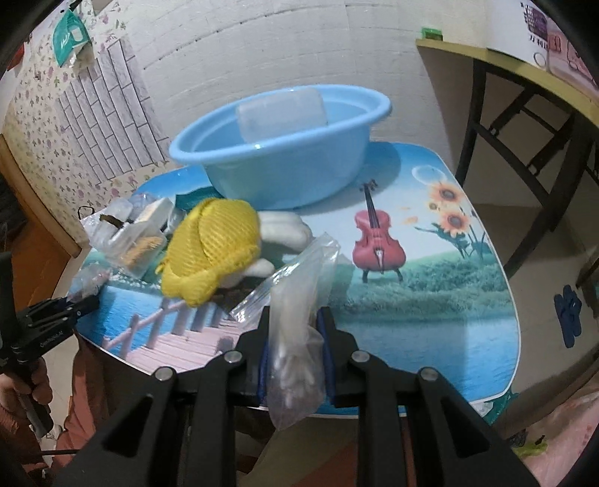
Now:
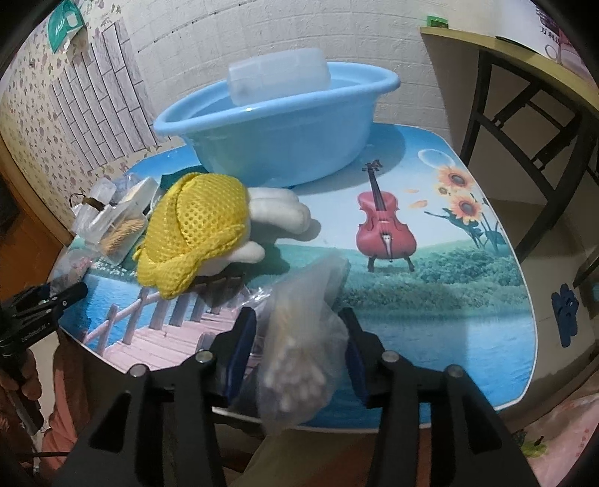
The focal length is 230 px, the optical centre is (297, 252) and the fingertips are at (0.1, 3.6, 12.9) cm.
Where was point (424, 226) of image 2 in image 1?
[414, 241]
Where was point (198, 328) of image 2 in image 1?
[217, 333]
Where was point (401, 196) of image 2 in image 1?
[394, 214]
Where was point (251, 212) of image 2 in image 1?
[262, 234]
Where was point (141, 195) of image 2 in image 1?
[158, 214]
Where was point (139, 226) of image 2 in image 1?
[157, 243]
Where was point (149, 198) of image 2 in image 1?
[166, 217]
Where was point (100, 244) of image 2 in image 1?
[122, 259]
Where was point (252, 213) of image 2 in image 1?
[263, 235]
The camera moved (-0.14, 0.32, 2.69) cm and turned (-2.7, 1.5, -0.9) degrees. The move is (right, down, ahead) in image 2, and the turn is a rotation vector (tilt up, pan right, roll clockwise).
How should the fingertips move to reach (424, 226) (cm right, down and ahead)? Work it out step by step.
Match in image 1: (414, 241)
Lens distortion: too large to triangulate
Estimated depth ≈ 16.3 cm
Right of the camera ≈ 10.2 cm
Down from the camera ≈ -2.1 cm
From the fingertips = (right, down, depth) - fingertips = (10.2, -2.1, 16.3) - (0.1, 3.6, 12.9) = (10.1, -5.7, 3.4) cm
Between the fingers? no
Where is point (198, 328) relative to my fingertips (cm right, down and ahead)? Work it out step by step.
Match in image 1: (217, 333)
Lens distortion: too large to triangulate
Estimated depth ≈ 13.8 cm
Right of the camera ≈ -6.7 cm
Down from the camera ≈ 5.1 cm
From the fingertips = (right, down, depth) - fingertips = (-6.7, 5.1, 13.8) - (0.1, 3.6, 12.9) = (-6.8, 1.5, 0.9) cm
Between the fingers? no
